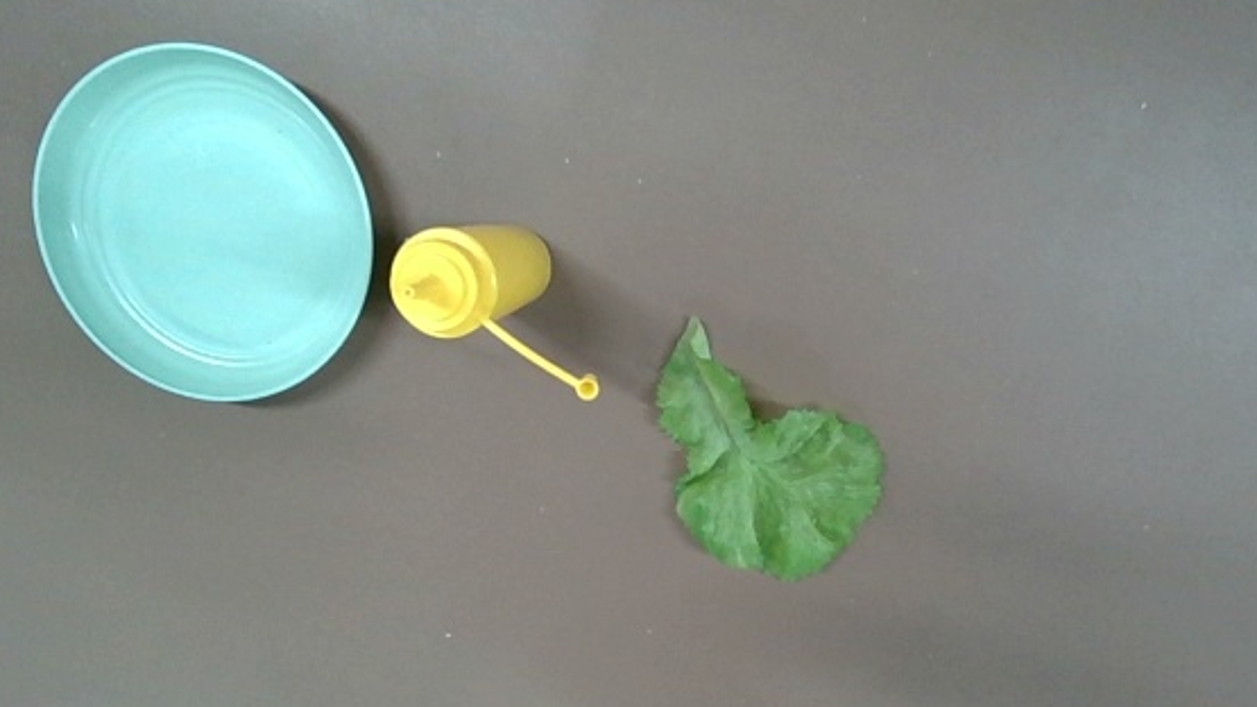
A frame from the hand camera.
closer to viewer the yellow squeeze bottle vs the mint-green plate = yellow squeeze bottle
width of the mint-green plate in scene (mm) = 198
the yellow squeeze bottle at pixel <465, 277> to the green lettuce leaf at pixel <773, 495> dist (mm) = 243
